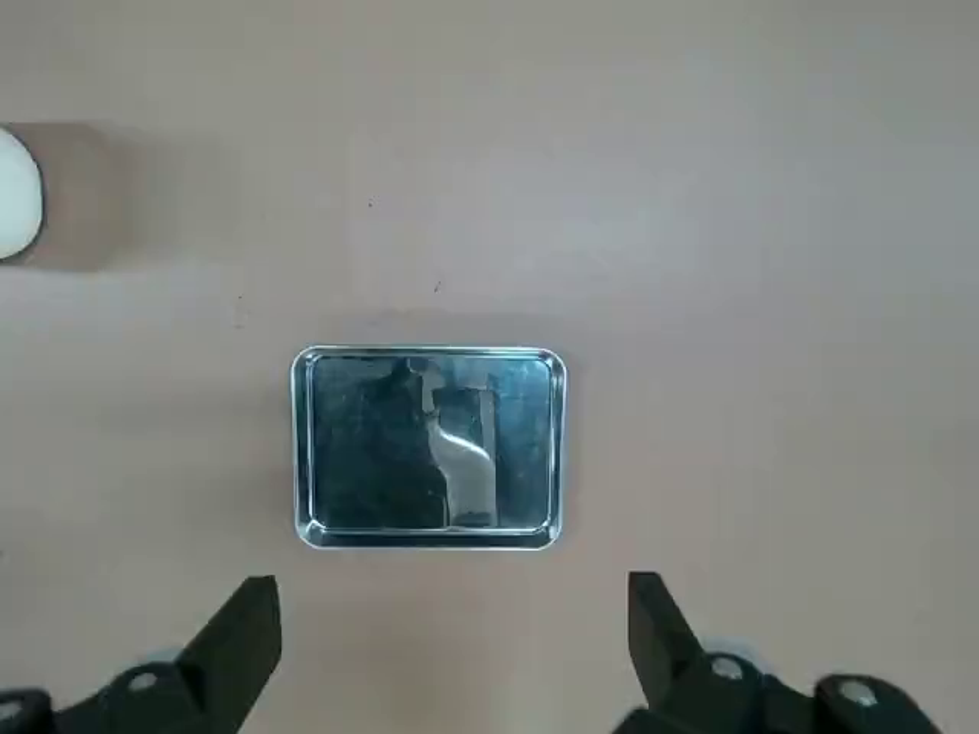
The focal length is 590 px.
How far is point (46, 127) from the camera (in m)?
0.550
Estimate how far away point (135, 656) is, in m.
0.613
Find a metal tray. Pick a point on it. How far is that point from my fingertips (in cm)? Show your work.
Where the fingertips would meet: at (459, 577), depth ≈ 15.6 cm
Metal tray: at (430, 447), depth ≈ 59.0 cm
Ahead = object depth - fingertip depth = 59.0 - 15.6 = 43.4 cm
Right of the fingertips ≈ -5.2 cm
Down from the fingertips ≈ 2.3 cm
Total distance = sqrt(ahead^2 + right^2 + down^2) = sqrt(43.4^2 + (-5.2)^2 + 2.3^2) = 43.8 cm
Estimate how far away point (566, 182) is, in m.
0.566
